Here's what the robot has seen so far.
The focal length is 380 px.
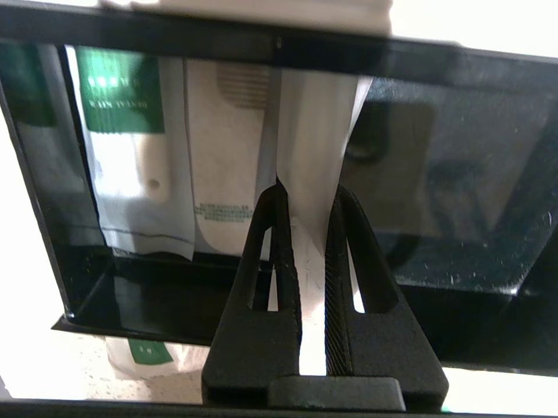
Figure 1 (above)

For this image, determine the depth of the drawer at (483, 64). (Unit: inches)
About 3.3 inches from the camera.
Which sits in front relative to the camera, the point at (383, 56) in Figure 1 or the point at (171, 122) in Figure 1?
The point at (383, 56) in Figure 1.
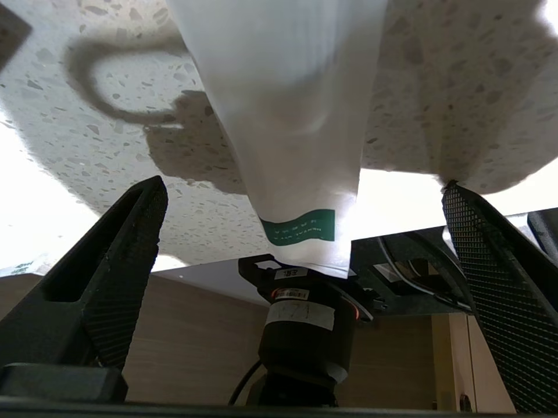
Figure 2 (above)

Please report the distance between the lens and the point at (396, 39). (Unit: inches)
I'd estimate 2.9 inches.
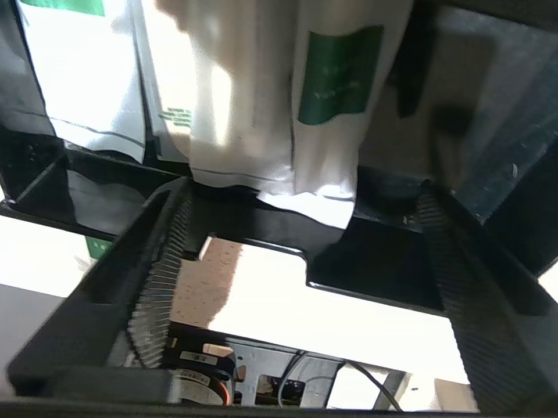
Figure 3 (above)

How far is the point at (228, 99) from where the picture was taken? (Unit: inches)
Close to 5.1 inches.
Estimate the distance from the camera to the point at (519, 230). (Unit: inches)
5.8 inches.
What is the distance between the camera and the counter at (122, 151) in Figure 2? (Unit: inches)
4.8 inches from the camera.
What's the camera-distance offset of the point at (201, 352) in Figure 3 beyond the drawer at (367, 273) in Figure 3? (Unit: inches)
That's about 10.0 inches.
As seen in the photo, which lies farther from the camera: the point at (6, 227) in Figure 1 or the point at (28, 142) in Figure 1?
I'd go with the point at (6, 227) in Figure 1.
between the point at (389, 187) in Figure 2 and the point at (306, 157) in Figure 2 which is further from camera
The point at (389, 187) in Figure 2 is deeper.
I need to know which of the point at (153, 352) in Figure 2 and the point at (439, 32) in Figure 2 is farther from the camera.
The point at (153, 352) in Figure 2 is the more distant one.
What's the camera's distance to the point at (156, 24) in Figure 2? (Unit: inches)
I'd estimate 3.0 inches.
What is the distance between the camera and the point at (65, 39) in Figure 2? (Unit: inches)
The point at (65, 39) in Figure 2 sits about 3.2 inches away.
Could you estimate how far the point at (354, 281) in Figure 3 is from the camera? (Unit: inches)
Somewhere near 6.0 inches.
